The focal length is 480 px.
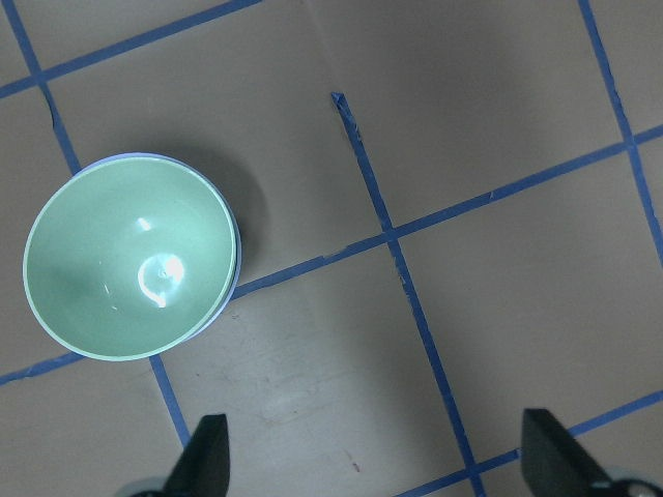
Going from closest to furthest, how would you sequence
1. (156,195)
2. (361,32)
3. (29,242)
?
(29,242)
(156,195)
(361,32)

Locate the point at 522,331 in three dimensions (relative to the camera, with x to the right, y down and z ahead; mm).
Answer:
(178, 77, 453)

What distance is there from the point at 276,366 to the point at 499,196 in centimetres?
25.9

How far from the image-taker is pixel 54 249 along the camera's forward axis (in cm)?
36.7

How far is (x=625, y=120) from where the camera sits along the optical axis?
1.458 feet

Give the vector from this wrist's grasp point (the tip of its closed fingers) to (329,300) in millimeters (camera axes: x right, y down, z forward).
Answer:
(-16, -11, 281)

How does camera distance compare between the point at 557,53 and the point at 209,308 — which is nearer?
the point at 209,308

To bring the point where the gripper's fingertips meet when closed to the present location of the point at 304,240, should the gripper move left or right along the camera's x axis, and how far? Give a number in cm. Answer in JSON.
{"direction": "left", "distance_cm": 4.0}

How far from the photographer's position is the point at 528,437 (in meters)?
0.141

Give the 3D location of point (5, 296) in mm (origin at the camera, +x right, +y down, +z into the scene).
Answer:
(-292, 41, 426)

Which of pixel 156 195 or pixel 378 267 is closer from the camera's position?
pixel 156 195

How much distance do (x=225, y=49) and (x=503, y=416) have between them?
0.425m

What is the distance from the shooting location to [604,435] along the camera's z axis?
464mm

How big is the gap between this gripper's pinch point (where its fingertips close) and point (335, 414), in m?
0.304

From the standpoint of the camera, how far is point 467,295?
1.471 feet

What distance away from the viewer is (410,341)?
0.448m

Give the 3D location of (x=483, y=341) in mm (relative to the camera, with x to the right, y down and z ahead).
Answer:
(140, 85, 452)

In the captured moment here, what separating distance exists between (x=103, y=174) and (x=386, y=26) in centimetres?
27.2

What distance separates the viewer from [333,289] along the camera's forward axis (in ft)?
1.447

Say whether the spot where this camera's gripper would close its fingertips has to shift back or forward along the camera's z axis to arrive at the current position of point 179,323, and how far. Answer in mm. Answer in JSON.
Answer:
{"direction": "forward", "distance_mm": 232}

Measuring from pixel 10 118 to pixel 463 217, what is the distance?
411mm

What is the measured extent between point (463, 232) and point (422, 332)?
0.101m

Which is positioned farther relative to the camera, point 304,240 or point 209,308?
point 304,240

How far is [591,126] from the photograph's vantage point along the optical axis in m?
0.445

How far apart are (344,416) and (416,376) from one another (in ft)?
0.255

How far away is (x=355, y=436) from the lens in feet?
1.478

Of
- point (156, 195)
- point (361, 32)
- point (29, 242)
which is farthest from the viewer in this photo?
point (361, 32)
